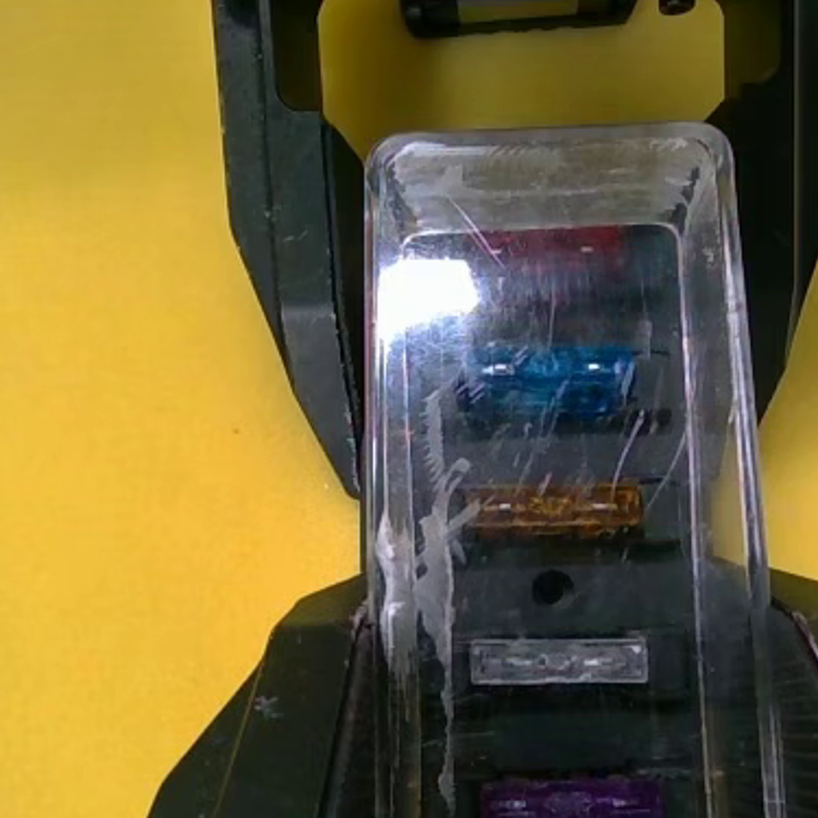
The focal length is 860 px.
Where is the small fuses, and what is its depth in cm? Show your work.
Pixel: (559, 664)
Endpoints: (469, 663), (646, 661)
Span in pixels = √((646 - 469)² + (663 - 661)²) = 177 px
Real span ≈ 1.8 cm
Distance from the camera = focal length · real span / span in pixels = 860 · 1.8 / 177 = 8.7 cm
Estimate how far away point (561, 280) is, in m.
0.093
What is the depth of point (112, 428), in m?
0.134
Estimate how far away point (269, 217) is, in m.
0.107
